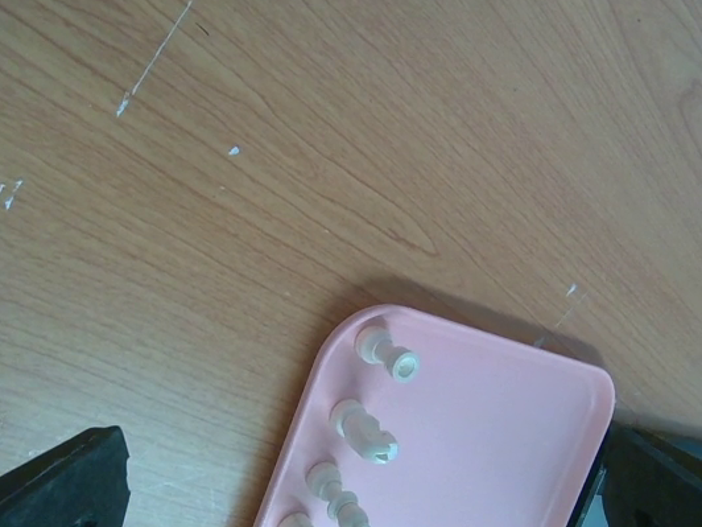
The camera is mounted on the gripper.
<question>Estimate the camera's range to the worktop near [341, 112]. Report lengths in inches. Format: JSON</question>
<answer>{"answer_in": 8.3}</answer>
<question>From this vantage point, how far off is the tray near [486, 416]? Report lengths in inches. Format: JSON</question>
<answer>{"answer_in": 11.3}</answer>
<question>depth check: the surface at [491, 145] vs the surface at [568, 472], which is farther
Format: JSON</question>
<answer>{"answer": "surface at [568, 472]"}</answer>
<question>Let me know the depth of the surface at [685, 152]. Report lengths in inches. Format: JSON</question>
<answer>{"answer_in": 12.7}</answer>
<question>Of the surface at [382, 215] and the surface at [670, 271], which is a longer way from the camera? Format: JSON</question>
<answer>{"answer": "surface at [670, 271]"}</answer>
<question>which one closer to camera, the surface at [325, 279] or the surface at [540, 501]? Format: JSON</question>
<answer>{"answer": "surface at [325, 279]"}</answer>
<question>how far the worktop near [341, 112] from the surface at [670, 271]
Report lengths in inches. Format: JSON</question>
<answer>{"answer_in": 10.5}</answer>
